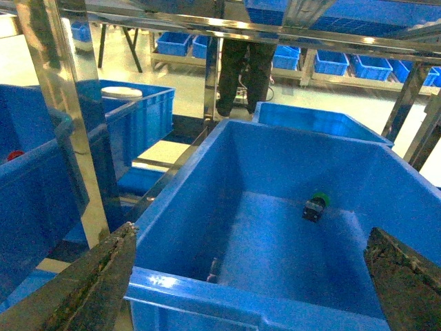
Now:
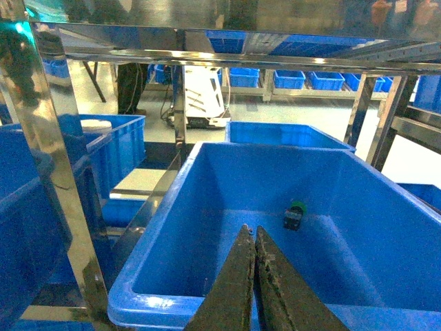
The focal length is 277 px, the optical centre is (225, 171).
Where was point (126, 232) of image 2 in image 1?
[142, 201]
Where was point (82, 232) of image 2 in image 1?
[93, 195]
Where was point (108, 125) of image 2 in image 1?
[139, 94]
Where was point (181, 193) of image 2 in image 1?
[197, 169]
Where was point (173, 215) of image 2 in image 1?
[186, 190]
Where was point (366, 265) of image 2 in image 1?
hidden
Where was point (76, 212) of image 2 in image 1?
[90, 177]
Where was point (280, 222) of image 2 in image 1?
[299, 211]
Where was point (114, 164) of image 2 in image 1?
[139, 133]
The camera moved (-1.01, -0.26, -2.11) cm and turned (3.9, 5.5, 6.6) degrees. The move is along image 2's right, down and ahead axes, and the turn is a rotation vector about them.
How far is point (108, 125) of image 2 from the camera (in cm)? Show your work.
Match in image 1: (139, 94)
Lens distortion: small
Without the rotation = (139, 94) rotated by (-3.9, -5.5, -6.6) degrees = (103, 124)
Shift in x = 103 − 108 = -5 px, too small to triangulate
Depth by eye ≈ 101.3 cm
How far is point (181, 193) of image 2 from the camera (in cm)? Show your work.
Match in image 1: (197, 169)
Lens distortion: small
Without the rotation = (197, 169) rotated by (-3.9, -5.5, -6.6) degrees = (171, 193)
Shift in x = 171 − 181 = -10 px
Pixels from centre = 171 − 225 = -54 px
Depth = (focal length × move right − pixels from centre × move ahead) ÷ shift = (277 × (-1.01) − (-54) × (-2.11)) ÷ (-10) = (-279.77 − 113.94) ÷ (-10) = -393.71 ÷ (-10) = 39.4 cm
